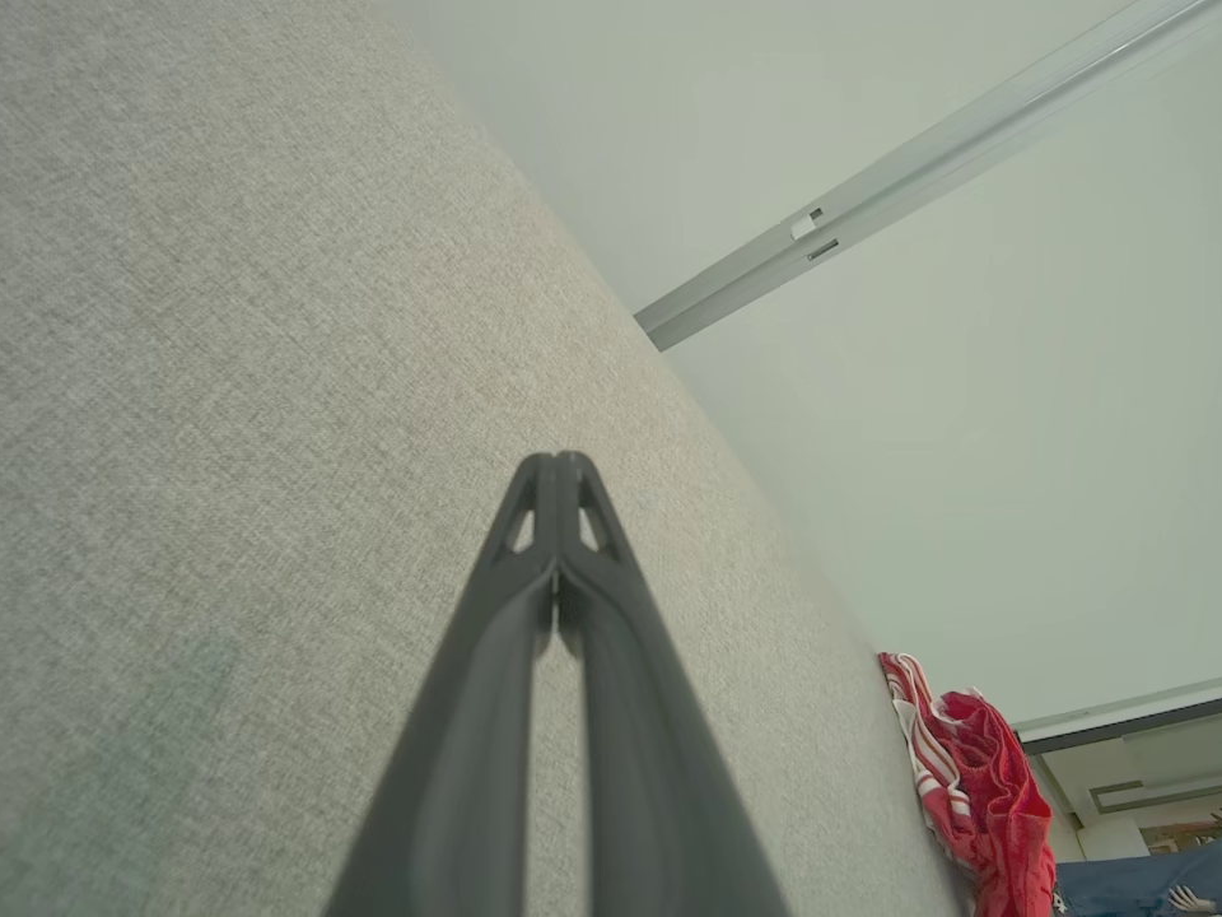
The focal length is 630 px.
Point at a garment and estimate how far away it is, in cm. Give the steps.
Location: (985, 810)
Endpoints: (922, 804), (1025, 756)
Apparent size = √((1025 − 922)² + (804 − 756)²) = 114 px
True size ≈ 7.9 cm
Depth = focal length × true size ÷ apparent size = 630 × 7.9 ÷ 114 = 43.7 cm
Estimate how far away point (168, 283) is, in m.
0.156
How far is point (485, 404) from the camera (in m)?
0.237
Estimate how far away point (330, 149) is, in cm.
23.1
